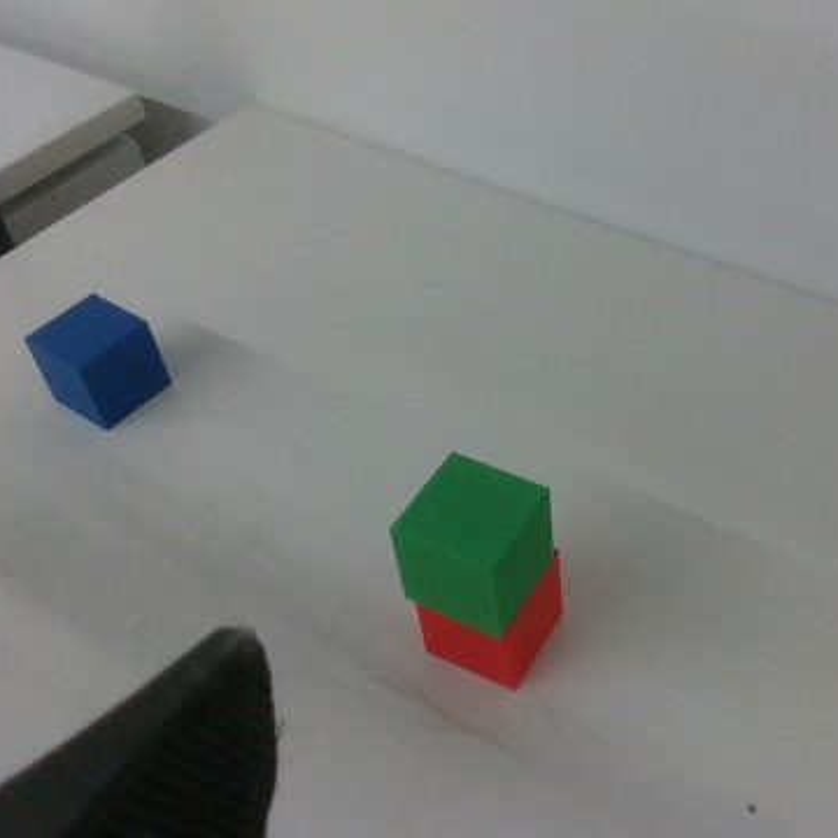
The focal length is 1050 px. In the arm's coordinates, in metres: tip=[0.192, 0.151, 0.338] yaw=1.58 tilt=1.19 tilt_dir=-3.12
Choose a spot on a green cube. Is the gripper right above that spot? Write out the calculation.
Green cube: pixel (473, 531)
Spot straight below the gripper: below the image
Error right in the image ~ -0.041 m
Error up in the image ~ 0.228 m
Image right, in the arm's axes = (cos(yaw), sin(yaw)) = (cos(1.58), sin(1.58)) = (-0.009, 1.000)
Image up, in the arm's axes = (-sin(yaw), cos(yaw)) = (-1.000, -0.009)
Move = error right * image right + error up * image up = -0.041 * (-0.009, 1.000) + 0.228 * (-1.000, -0.009) = (-0.228, -0.043) m
Goal = tip + move = (0.192, 0.151) + (-0.228, -0.043) = (-0.036, 0.108) m
Length of the move = sqrt((-0.228)**2 + (-0.043)**2) = 0.232 m
Lined up (within 0.02 m)? 0.232 >= 0.02, so no
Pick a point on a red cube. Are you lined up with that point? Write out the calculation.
Red cube: pixel (508, 655)
Spot straight below the gripper: below the image
Error right in the image ~ -0.029 m
Error up in the image ~ 0.217 m
Image right, in the arm's axes = (cos(yaw), sin(yaw)) = (cos(1.58), sin(1.58)) = (-0.009, 1.000)
Image up, in the arm's axes = (-sin(yaw), cos(yaw)) = (-1.000, -0.009)
Move = error right * image right + error up * image up = -0.029 * (-0.009, 1.000) + 0.217 * (-1.000, -0.009) = (-0.217, -0.031) m
Goal = tip + move = (0.192, 0.151) + (-0.217, -0.031) = (-0.025, 0.120) m
Length of the move = sqrt((-0.217)**2 + (-0.031)**2) = 0.219 m
Lined up (within 0.02 m)? 0.219 >= 0.02, so no
